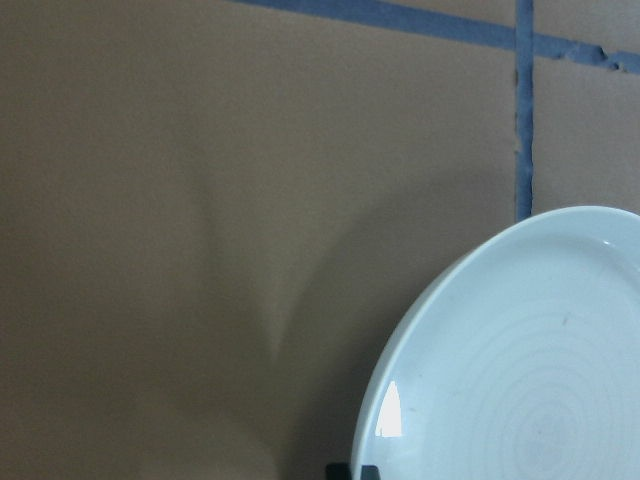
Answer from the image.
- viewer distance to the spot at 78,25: 13 cm
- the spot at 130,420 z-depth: 14 cm
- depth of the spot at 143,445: 14 cm
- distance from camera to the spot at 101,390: 14 cm
